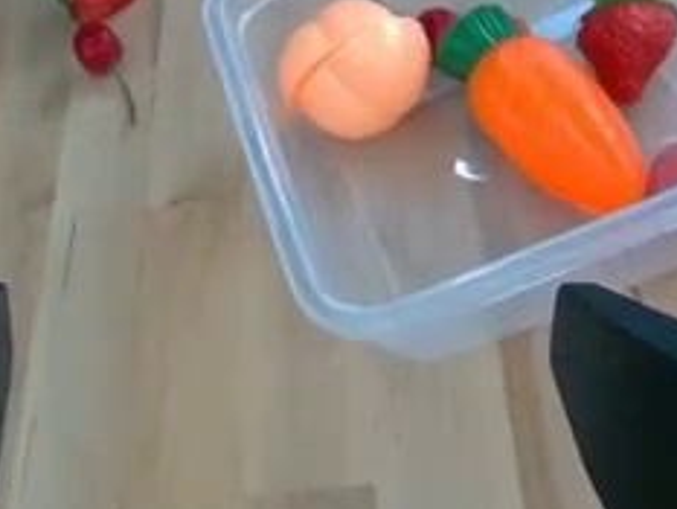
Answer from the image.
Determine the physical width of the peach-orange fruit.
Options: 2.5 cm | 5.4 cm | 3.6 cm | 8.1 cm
5.4 cm
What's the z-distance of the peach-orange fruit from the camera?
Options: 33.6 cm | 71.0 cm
33.6 cm
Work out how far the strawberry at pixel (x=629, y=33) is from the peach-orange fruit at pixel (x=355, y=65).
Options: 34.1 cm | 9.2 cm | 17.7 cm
9.2 cm
